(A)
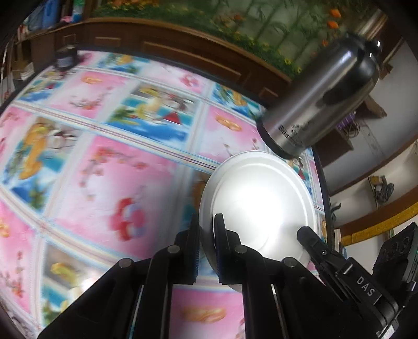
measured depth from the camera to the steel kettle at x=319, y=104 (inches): 8
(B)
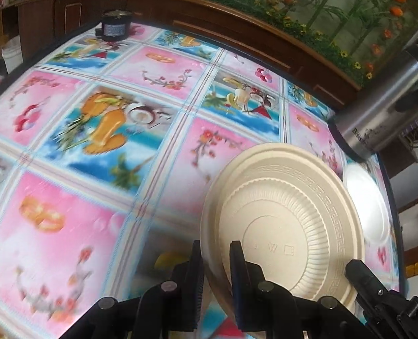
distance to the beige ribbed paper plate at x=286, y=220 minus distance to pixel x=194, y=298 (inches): 4
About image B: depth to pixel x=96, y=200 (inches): 6
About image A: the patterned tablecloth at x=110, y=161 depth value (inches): 7
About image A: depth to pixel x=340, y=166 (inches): 44
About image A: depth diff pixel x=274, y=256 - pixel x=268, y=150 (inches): -6
